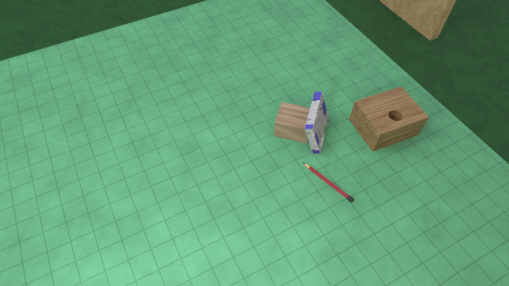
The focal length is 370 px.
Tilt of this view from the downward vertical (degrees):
36
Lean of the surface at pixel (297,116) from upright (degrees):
90
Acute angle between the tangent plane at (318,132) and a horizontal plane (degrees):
71
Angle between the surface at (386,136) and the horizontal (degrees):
89
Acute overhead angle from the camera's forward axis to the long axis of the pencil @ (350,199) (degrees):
45
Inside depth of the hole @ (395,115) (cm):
2.1
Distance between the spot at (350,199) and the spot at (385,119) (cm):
16.5
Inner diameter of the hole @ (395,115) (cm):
2.6
